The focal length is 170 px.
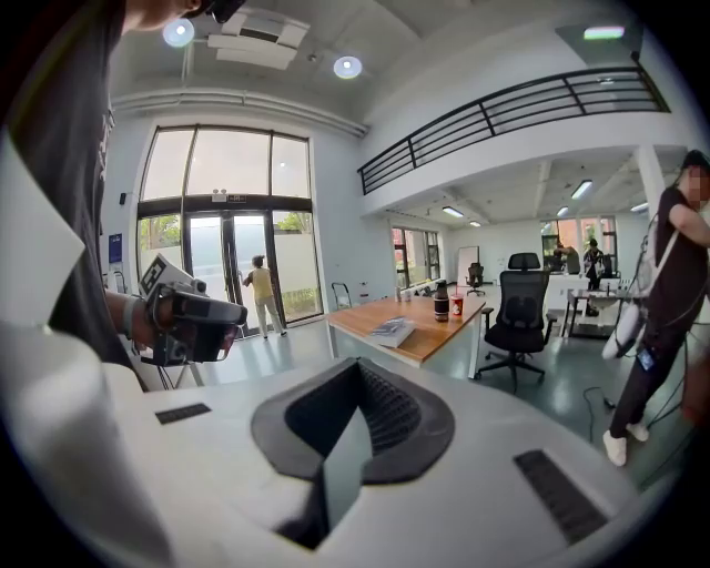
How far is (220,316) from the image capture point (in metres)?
0.172

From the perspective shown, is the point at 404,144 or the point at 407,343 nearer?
the point at 407,343

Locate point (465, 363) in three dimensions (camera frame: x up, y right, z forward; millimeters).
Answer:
(-983, 1238, 1617)

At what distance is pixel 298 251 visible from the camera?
353.5cm

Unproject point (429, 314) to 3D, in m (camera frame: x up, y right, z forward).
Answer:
(-0.266, 0.526, 1.157)

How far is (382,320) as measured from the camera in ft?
3.824

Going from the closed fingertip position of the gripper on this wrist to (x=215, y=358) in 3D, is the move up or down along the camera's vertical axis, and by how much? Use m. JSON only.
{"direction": "down", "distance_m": 0.067}

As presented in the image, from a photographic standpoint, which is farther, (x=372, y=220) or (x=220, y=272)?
(x=372, y=220)

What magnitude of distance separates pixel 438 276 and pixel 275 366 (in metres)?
6.680

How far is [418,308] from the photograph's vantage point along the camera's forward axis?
4.371 ft

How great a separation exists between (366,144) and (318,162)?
149.5 cm

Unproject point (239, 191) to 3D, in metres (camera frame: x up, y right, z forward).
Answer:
(1.723, -2.355, 2.689)

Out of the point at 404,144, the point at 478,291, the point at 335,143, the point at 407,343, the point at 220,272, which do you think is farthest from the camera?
the point at 478,291

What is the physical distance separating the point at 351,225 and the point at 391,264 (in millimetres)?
1659

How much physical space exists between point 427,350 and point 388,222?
15.001ft

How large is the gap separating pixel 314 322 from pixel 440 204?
4.414 m

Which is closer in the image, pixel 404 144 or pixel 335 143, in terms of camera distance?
pixel 404 144

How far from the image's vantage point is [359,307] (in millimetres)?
1574

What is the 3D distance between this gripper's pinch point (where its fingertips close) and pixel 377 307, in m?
1.429

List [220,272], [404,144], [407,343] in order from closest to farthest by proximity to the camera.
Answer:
[407,343] < [220,272] < [404,144]

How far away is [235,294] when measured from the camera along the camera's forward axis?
8.971 feet

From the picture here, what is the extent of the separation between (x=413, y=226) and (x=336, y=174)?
3125 mm

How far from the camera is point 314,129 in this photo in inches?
130.01

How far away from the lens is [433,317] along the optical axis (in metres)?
1.071

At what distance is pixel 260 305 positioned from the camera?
2672mm

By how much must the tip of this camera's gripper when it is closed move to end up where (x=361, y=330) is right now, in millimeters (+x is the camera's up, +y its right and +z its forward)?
(-273, 27, 920)

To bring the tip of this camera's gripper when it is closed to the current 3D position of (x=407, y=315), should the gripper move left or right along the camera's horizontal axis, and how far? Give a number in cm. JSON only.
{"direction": "right", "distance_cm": 37.4}
